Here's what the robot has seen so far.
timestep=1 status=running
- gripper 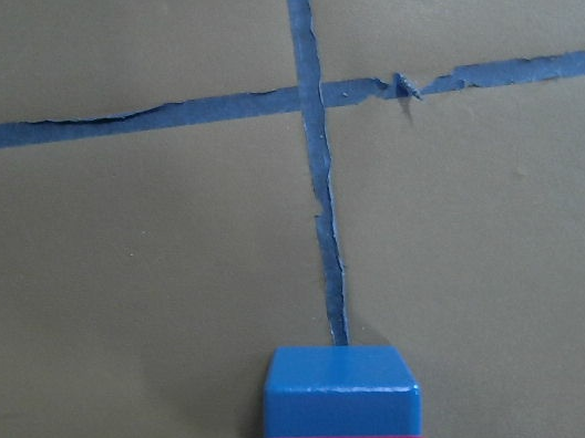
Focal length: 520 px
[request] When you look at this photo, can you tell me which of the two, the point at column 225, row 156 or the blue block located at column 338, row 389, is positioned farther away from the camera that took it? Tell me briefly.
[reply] It's the point at column 225, row 156.
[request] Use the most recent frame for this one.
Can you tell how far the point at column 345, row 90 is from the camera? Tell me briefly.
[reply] It's about 209 mm away.
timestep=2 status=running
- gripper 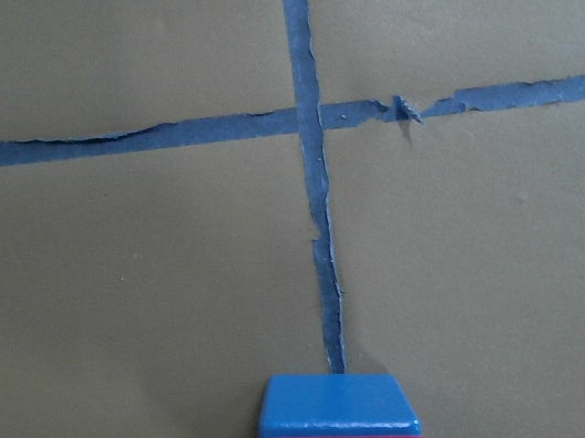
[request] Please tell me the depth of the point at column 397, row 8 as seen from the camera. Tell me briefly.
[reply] Approximately 205 mm.
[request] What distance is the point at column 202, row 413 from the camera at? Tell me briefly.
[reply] 204 mm.
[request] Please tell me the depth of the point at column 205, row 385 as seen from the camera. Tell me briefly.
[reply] The depth is 204 mm.
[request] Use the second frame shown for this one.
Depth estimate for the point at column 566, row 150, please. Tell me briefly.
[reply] 204 mm, roughly.
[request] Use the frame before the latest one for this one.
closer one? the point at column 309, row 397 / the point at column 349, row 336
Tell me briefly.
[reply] The point at column 309, row 397, it seems.
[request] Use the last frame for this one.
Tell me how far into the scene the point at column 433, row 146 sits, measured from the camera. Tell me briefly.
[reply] I'd estimate 205 mm.
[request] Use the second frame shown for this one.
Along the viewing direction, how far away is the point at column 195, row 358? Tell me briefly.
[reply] Looks like 204 mm.
